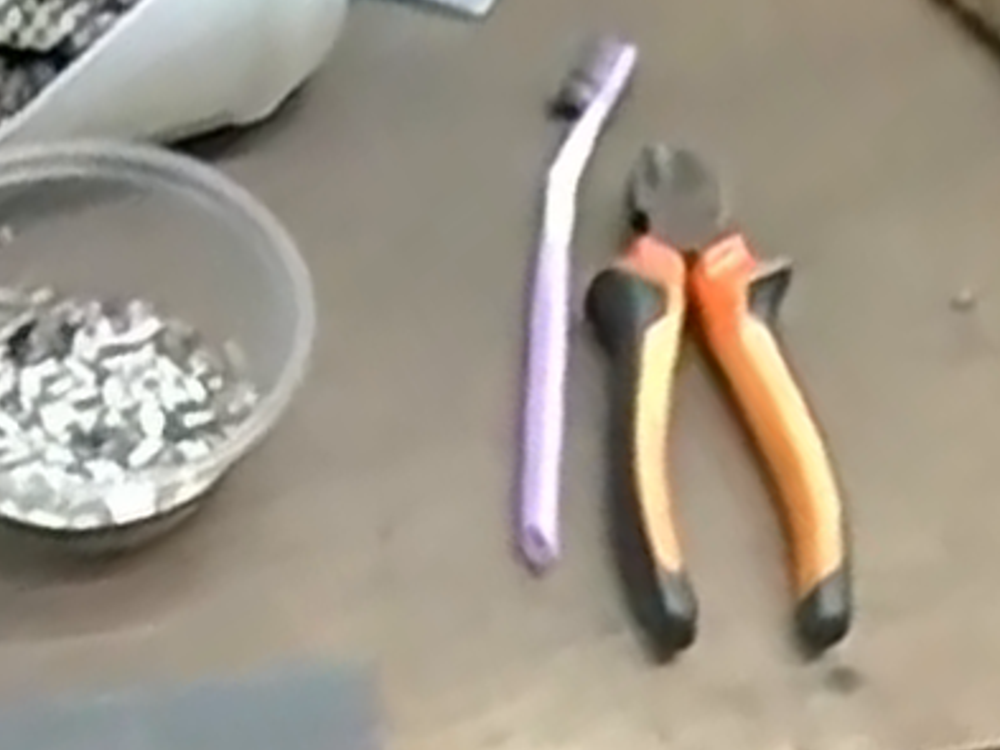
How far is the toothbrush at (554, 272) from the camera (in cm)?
54.4
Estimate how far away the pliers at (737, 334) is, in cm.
52.2
